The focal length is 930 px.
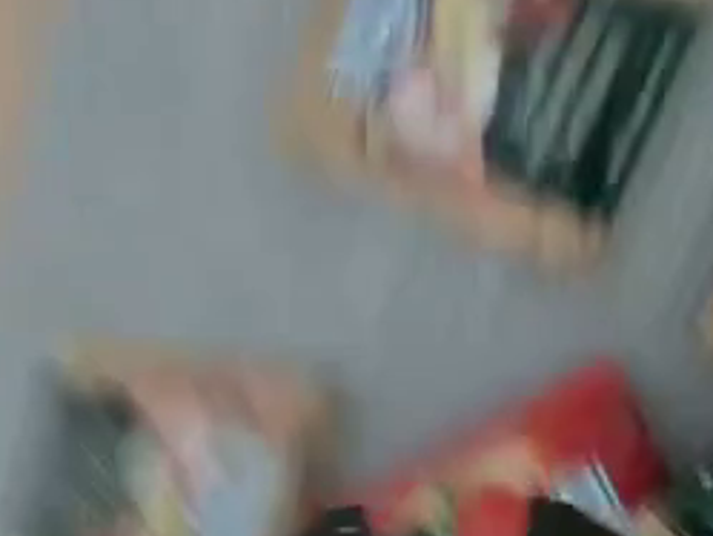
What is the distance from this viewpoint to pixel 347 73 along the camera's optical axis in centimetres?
19.8

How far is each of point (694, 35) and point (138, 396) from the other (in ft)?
0.46

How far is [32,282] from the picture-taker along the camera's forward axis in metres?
0.23

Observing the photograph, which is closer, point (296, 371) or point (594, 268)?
point (594, 268)

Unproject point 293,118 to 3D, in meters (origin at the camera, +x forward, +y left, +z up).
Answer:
(0.203, 0.014, 0.031)

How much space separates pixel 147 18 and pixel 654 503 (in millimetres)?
151

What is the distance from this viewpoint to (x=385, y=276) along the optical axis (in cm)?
19.5

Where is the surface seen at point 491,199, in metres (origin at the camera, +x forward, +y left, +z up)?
(0.186, -0.027, 0.013)

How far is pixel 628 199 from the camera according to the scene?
176 millimetres

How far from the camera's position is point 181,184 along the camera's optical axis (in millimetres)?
214

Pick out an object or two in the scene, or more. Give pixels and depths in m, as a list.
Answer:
- tea sachets [516,55]: 0.183 m

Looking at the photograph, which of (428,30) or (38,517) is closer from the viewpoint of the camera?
(428,30)

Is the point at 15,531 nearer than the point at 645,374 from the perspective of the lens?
No

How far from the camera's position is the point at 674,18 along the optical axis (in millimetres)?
173

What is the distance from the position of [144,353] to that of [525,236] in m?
0.09

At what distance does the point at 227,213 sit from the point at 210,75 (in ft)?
0.10

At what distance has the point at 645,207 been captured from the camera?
175 millimetres

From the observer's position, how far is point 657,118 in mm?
174
